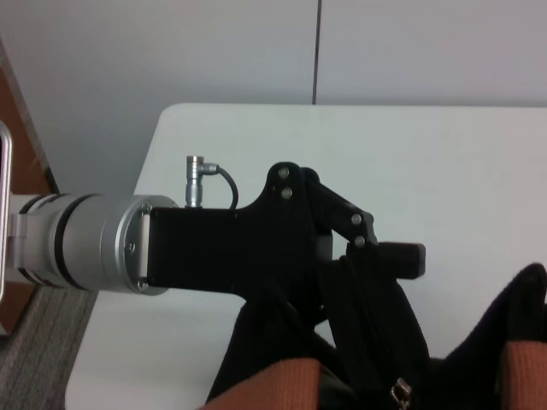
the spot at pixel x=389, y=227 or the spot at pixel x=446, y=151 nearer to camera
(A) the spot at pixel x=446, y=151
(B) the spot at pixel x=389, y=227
B
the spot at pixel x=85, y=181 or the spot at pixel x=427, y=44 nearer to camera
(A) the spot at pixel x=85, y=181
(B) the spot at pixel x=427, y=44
B
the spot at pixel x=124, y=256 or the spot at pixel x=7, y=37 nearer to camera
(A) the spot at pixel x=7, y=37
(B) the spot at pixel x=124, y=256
B
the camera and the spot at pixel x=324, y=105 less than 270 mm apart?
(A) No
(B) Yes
A
